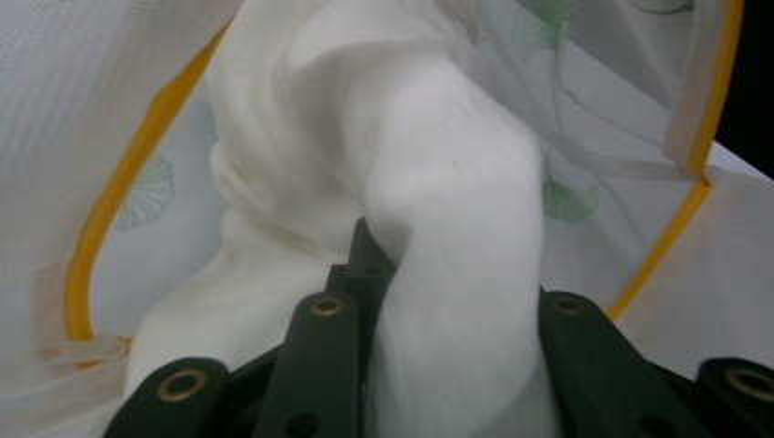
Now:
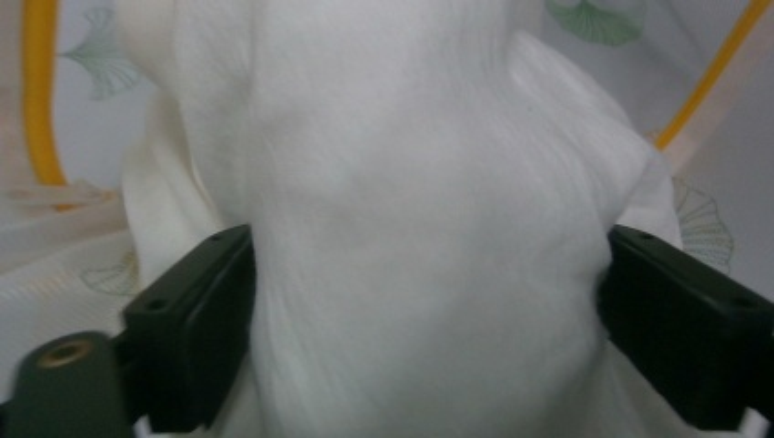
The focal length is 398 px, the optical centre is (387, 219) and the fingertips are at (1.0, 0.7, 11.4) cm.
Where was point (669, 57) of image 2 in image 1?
[614, 237]
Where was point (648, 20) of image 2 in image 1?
[599, 202]
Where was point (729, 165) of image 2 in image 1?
[661, 341]
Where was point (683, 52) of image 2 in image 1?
[625, 234]
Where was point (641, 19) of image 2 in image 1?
[594, 200]
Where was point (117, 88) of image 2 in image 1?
[141, 219]
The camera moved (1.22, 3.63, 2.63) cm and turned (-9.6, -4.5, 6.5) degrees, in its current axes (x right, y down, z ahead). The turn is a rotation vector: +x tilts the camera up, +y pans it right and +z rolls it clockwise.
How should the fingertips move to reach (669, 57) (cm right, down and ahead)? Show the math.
In image 1: (614, 237)
Lens distortion: small
Without the rotation = (614, 237) rotated by (9.6, 4.5, -6.5) degrees = (657, 140)
Parallax in y = 140 − 57 = 83 px
Pixels from centre = 140 − 219 = -79 px
Depth = (focal length × move down − pixels from centre × move ahead) ÷ parallax = (398 × 3.63 − (-79) × 2.63) ÷ 83 = (1444.74 − (-207.77)) ÷ 83 = 1652.51 ÷ 83 = 19.9 cm
Right of the camera ≈ 14.3 cm
Down from the camera ≈ -8.2 cm
Offset = (right, down, depth) − fingertips = (14.3, -8.2, 19.9) − (1.0, 0.7, 11.4) = (13.3, -8.9, 8.5) cm
If I closed now, would that point be between the fingertips? no
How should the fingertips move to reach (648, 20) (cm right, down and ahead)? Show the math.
In image 1: (599, 202)
Lens distortion: small
Without the rotation = (599, 202) rotated by (9.6, 4.5, -6.5) degrees = (640, 104)
Parallax in y = 104 − 20 = 84 px
Pixels from centre = 104 − 219 = -115 px
Depth = (focal length × move down − pixels from centre × move ahead) ÷ parallax = (398 × 3.63 − (-115) × 2.63) ÷ 84 = (1444.74 − (-302.45)) ÷ 84 = 1747.19 ÷ 84 = 20.8 cm
Right of the camera ≈ 13.9 cm
Down from the camera ≈ -10.6 cm
Offset = (right, down, depth) − fingertips = (13.9, -10.6, 20.8) − (1.0, 0.7, 11.4) = (12.9, -11.3, 9.4) cm
If I closed now, would that point be between the fingertips? no
